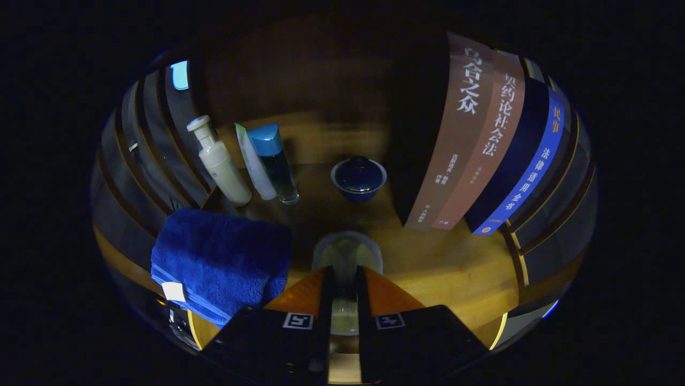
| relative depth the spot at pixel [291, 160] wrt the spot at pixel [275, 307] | 26 centimeters |
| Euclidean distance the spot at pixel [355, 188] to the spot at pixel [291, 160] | 18 centimeters |
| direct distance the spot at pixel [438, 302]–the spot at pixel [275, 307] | 18 centimeters |
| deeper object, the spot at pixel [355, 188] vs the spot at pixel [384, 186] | the spot at pixel [384, 186] |
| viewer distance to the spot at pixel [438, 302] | 15 centimeters |
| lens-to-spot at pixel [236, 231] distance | 16 centimeters |
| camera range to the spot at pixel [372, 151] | 31 centimeters |
